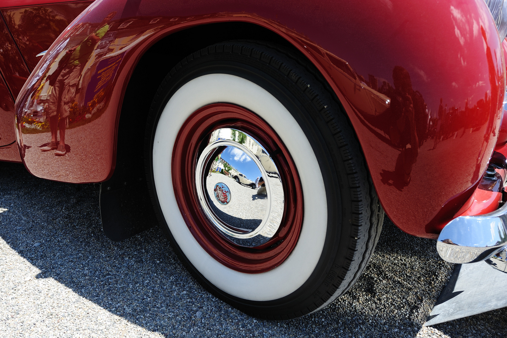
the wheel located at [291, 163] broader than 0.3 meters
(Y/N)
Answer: Y.
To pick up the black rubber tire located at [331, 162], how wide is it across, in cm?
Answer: 56.5
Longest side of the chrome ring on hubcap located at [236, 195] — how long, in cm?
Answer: 30.1
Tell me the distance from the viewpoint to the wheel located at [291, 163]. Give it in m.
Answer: 0.955
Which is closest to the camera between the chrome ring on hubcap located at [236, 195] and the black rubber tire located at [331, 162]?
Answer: black rubber tire
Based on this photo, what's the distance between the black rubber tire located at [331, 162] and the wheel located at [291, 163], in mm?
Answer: 109
